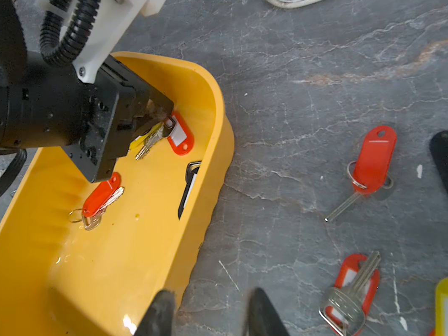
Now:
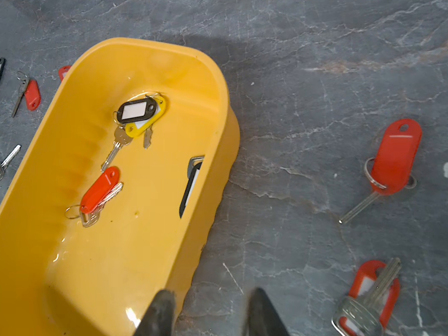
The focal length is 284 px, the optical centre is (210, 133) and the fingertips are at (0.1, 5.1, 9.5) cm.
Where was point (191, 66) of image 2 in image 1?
[189, 77]
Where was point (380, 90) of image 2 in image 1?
[361, 101]
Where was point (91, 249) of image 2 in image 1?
[93, 251]
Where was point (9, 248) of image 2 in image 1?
[14, 252]
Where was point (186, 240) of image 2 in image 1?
[184, 240]
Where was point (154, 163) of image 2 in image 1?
[154, 168]
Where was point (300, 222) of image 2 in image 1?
[290, 221]
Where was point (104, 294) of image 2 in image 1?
[106, 294]
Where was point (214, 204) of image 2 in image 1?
[210, 206]
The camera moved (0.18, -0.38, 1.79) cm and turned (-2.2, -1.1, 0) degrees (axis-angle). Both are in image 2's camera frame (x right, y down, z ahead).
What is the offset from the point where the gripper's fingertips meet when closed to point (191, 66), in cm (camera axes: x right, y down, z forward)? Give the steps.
Same point in image 1: (189, 77)
Lens distortion: small
Corrected for the turn = (189, 77) rotated by (2.2, 1.1, 0) degrees = (194, 66)
Parallax in x = 194 - 191 = 3 px, too small to triangulate
Depth ≈ 21.1 cm
Right of the camera ≈ -1.4 cm
Down from the camera ≈ -4.7 cm
From the fingertips = (right, down, depth) - fingertips = (-1.4, -4.7, 21.1) - (0.1, 5.1, 9.5) = (-1.5, -9.8, 11.6) cm
Between the fingers? no
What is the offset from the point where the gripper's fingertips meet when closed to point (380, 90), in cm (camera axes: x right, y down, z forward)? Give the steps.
Same point in image 1: (361, 101)
Lens distortion: small
Corrected for the turn = (361, 101) rotated by (2.2, 1.1, 0) degrees = (369, 90)
Parallax in x = 369 - 380 = -11 px
Pixels from centre = 369 - 210 = 159 px
Depth = (focal length · move right - pixels from centre · move ahead) / parallax = (284 · 0.18 - 159 · 1.79) / (-11) = (51.12 - 284.61) / (-11) = -233.49 / (-11) = 21.2 cm
Right of the camera ≈ 12.7 cm
Down from the camera ≈ -3.0 cm
From the fingertips = (right, down, depth) - fingertips = (12.7, -3.0, 21.2) - (0.1, 5.1, 9.5) = (12.6, -8.1, 11.7) cm
Between the fingers? no
